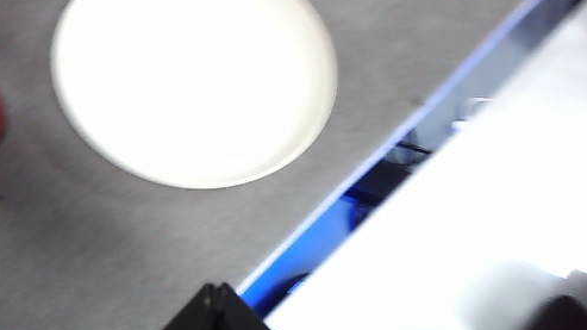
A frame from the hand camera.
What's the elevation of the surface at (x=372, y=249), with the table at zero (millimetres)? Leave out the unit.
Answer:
0
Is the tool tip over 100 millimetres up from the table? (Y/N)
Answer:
Y
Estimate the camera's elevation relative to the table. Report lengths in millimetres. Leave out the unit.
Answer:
357
